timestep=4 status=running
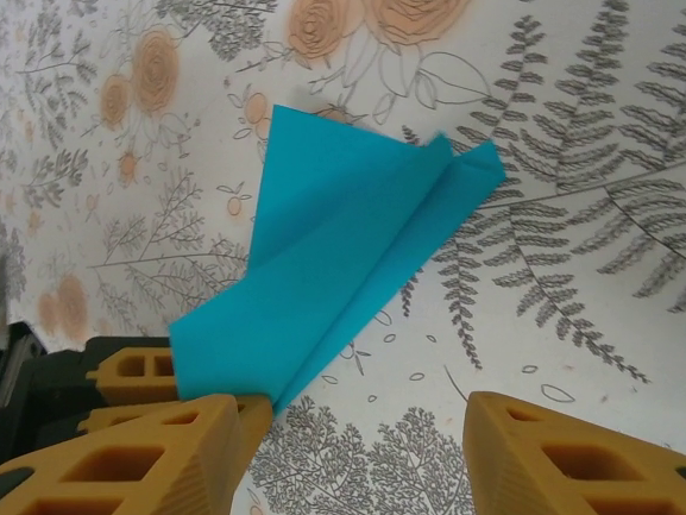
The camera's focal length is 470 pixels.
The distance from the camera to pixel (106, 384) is 6.8 inches.
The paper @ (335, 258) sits 5.8 inches from the camera.
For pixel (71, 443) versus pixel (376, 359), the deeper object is pixel (376, 359).
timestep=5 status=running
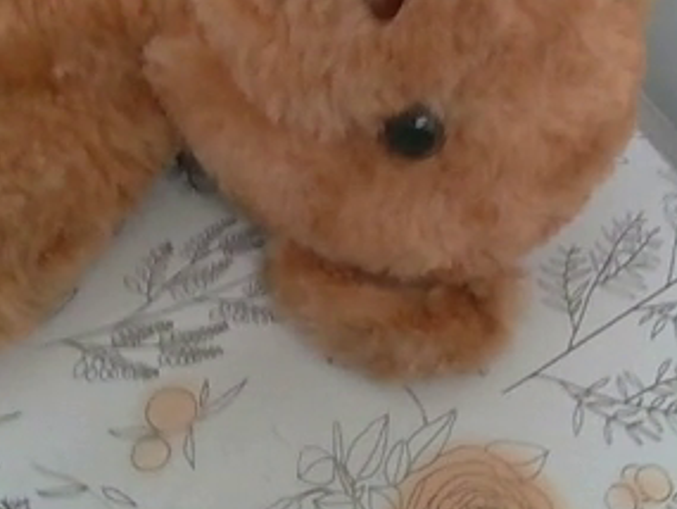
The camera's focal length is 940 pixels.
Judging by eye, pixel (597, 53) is 8.4 inches from the camera.
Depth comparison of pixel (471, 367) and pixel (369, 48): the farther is pixel (471, 367).
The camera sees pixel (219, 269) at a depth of 9.7 inches.
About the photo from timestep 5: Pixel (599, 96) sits 8.5 inches from the camera.
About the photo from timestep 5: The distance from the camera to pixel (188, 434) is 8.8 inches.
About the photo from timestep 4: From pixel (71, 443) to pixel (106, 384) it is 4.3 inches.
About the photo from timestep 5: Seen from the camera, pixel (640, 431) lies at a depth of 9.5 inches.
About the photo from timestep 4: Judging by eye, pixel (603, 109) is 4.5 inches from the camera.
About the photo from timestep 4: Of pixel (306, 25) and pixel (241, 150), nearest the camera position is pixel (306, 25).
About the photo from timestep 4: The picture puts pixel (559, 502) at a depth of 2.3 inches.
